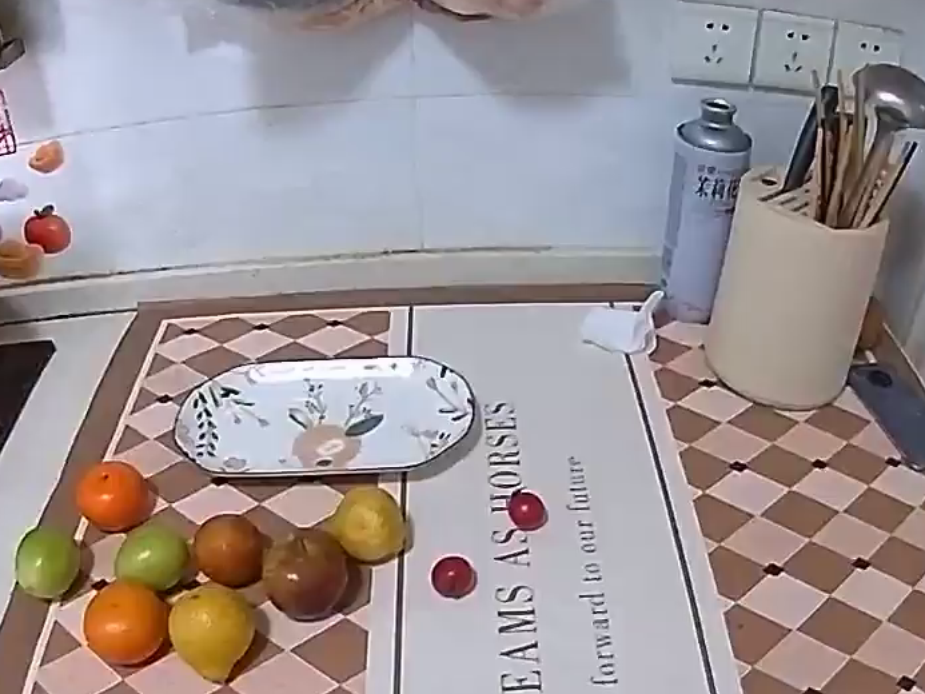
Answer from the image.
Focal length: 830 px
Which of the yellow fruit at (211, 622) or the oval patterned plate at (278, 417) would throw a shadow covering more area if both stood equally far from a single light?
the oval patterned plate
If a list named the oval patterned plate at (278, 417) as the bulky one and the yellow fruit at (211, 622) as the compact one, would the list contain an error?
no
